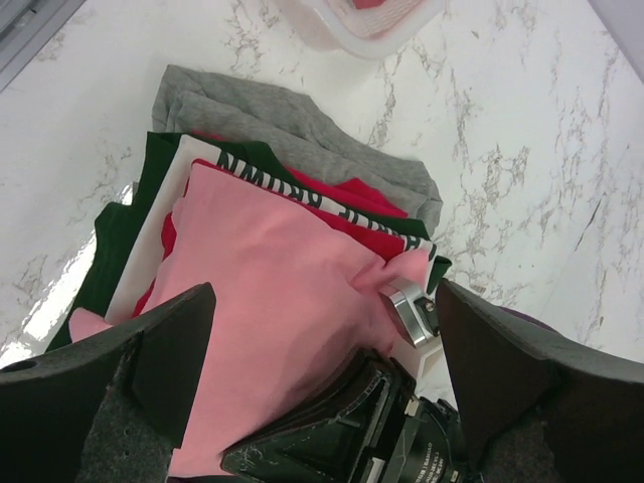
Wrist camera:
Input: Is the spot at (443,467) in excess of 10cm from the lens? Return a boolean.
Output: true
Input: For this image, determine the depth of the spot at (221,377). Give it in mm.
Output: Somewhere near 243mm.
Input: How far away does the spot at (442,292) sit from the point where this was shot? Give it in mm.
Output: Depth: 144mm.
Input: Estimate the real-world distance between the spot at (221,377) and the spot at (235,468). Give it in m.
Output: It's about 0.063m.
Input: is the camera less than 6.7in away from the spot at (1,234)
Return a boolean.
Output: false
